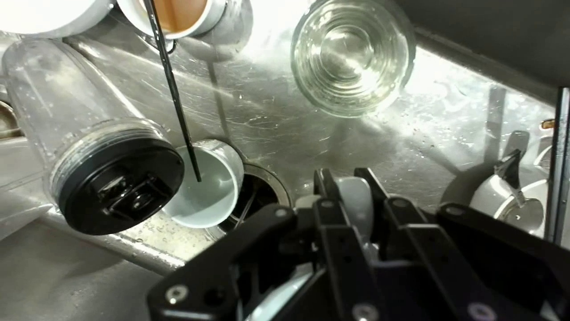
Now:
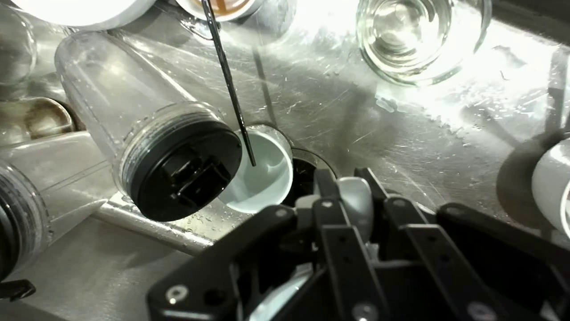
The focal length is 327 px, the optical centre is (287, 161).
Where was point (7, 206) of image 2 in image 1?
out of view
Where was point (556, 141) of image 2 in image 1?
[493, 172]
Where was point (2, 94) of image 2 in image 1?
out of view
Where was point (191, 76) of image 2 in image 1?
[147, 87]
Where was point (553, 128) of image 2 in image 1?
[491, 159]
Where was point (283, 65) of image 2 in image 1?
[239, 82]
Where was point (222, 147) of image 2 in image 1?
[159, 164]
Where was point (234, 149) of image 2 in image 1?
[175, 166]
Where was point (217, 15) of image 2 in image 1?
[167, 32]
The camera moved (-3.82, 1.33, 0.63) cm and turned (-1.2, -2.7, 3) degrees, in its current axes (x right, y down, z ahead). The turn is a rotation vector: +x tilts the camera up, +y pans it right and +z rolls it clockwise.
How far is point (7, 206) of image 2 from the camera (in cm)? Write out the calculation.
In image 1: out of view, so can't triangulate
Depth by eye ≈ 23.5 cm
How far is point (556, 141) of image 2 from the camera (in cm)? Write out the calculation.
In image 1: (493, 172)
Lens distortion: small
Without the rotation = (493, 172) rotated by (1.2, 2.7, -3) degrees = (515, 154)
Parallax in x = 515 - 556 = -41 px
Pixels from centre = 515 - 287 = 228 px
Depth = (focal length * move right - pixels from centre * move ahead) / parallax = (327 * (-3.82) - 228 * 0.63) / (-41) = (-1249.14 - 143.64) / (-41) = -1392.78 / (-41) = 34.0 cm
